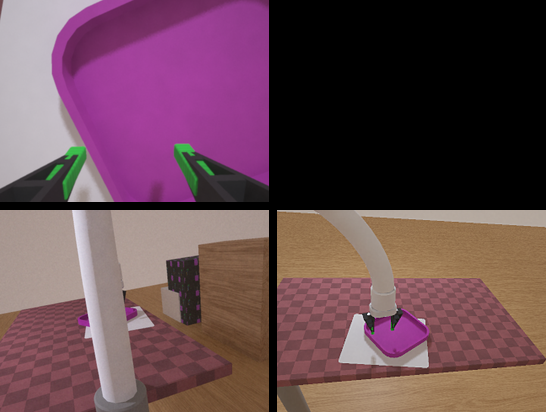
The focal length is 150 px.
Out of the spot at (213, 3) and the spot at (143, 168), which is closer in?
The spot at (213, 3).

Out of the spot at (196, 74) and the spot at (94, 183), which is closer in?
The spot at (196, 74).

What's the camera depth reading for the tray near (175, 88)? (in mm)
About 123 mm.

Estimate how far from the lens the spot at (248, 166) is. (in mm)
About 140 mm.

